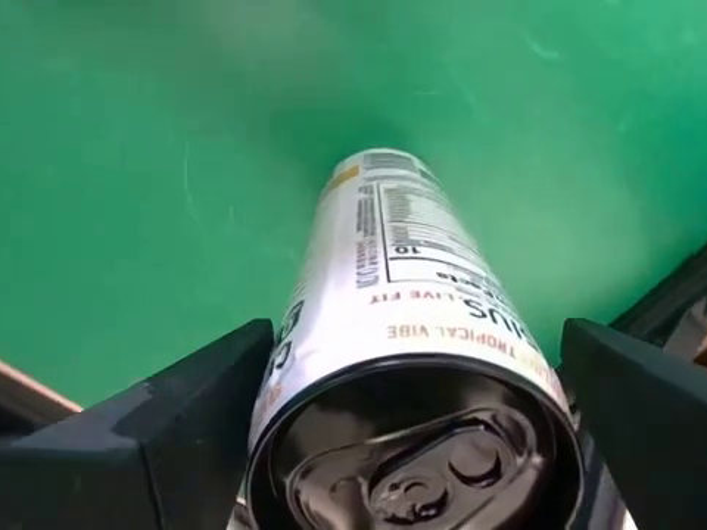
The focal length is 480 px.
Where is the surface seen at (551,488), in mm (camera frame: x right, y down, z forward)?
(34, 39, 80)

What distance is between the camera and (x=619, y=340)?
0.286 feet

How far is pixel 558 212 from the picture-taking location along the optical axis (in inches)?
8.75

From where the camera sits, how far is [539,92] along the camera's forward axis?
201 millimetres

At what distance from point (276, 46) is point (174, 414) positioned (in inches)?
6.71

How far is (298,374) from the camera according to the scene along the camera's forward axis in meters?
0.076

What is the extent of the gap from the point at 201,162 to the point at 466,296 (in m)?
0.164

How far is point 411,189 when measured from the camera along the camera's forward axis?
148 millimetres

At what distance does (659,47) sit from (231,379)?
21.6 centimetres

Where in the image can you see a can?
[402,324]

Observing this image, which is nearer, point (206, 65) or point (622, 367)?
point (622, 367)

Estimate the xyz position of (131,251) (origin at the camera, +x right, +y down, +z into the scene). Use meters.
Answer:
(-0.105, -0.007, 0.234)

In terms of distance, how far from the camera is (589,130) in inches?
8.12

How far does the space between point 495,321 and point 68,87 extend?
206mm

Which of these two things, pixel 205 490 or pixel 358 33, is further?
pixel 358 33

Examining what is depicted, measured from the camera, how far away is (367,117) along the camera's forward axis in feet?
0.679

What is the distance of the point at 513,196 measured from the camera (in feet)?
0.721
